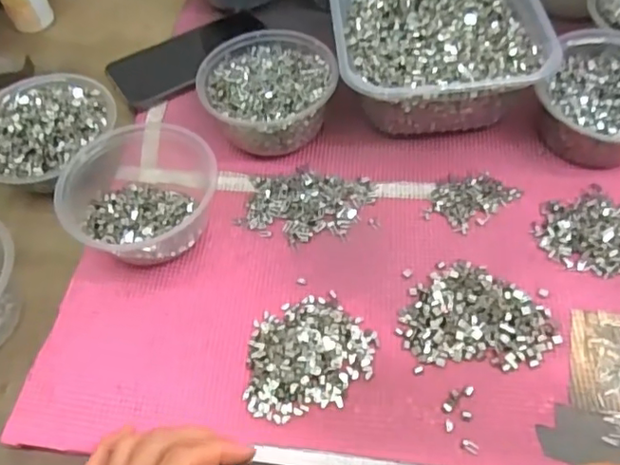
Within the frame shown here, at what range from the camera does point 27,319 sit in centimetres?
44.2

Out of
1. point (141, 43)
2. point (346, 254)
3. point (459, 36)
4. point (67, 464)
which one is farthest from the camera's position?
point (141, 43)

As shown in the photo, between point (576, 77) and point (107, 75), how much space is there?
42.6cm

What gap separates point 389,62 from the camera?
0.475 meters

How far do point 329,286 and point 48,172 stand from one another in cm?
24.2

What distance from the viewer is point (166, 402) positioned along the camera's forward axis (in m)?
0.389

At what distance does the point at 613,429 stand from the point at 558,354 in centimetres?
5.4

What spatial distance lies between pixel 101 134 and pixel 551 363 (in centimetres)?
38.3

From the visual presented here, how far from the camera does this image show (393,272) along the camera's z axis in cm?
43.4

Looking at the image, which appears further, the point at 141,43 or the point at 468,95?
the point at 141,43

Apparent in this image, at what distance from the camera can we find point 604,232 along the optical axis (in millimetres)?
429

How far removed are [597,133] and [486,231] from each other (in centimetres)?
10.9

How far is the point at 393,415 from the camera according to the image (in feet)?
1.229

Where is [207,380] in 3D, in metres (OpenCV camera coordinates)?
(-0.069, 0.099, 0.394)

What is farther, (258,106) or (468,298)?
(258,106)

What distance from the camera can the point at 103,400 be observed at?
0.390m

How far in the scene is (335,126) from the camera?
511 mm

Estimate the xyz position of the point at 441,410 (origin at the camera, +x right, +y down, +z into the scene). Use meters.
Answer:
(0.084, 0.114, 0.373)

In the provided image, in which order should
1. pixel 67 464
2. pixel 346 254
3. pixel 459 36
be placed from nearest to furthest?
pixel 67 464, pixel 346 254, pixel 459 36

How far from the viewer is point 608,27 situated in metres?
0.489

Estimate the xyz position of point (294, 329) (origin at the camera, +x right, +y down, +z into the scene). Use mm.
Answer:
(-10, 67, 404)

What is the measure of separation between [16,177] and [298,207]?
22.5 cm

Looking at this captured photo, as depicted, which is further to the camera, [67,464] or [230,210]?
[230,210]
